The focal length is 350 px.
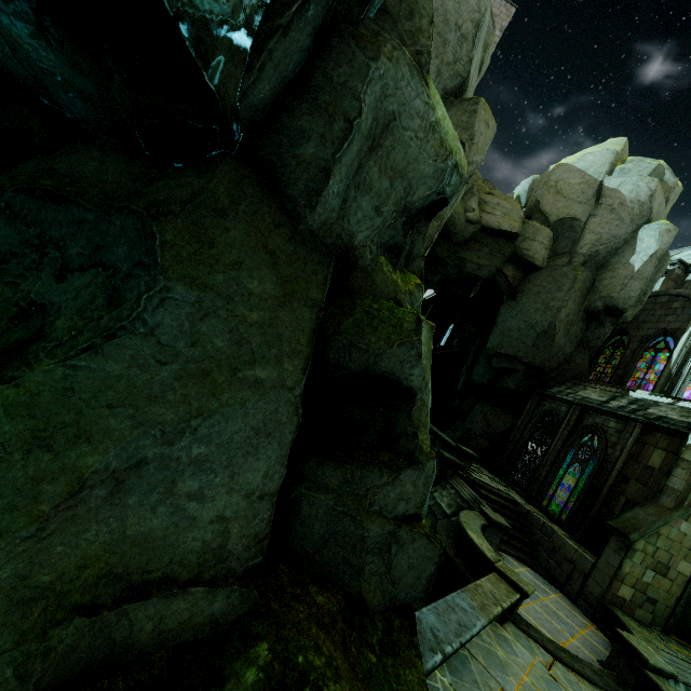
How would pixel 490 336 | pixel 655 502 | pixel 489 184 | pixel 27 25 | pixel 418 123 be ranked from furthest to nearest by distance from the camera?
pixel 489 184
pixel 490 336
pixel 655 502
pixel 418 123
pixel 27 25

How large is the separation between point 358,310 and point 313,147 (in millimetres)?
2240

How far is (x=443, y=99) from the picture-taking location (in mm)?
9844

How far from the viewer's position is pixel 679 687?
9.52 meters

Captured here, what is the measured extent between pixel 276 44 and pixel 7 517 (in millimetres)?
4830

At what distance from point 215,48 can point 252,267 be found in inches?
75.8

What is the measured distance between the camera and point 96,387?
3.00m

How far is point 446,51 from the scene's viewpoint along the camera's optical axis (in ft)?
30.6

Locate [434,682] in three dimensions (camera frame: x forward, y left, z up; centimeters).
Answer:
(550, -142, -537)

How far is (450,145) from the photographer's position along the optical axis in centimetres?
588

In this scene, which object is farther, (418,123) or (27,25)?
(418,123)

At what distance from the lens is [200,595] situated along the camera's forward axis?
3.34 m

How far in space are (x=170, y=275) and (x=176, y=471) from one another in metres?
1.88

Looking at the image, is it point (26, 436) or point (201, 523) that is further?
point (201, 523)

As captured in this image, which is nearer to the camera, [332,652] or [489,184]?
[332,652]

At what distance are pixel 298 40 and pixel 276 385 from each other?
12.5 ft

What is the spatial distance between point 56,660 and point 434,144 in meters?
7.29

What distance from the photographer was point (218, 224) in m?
3.68

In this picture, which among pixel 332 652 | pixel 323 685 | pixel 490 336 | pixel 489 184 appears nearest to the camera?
pixel 323 685

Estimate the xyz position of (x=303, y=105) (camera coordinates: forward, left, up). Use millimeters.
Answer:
(4254, 512, 2958)

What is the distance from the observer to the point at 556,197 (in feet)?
74.5

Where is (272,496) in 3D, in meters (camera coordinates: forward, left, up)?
(3.97, 0.84, -1.73)

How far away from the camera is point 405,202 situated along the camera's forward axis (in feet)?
18.6
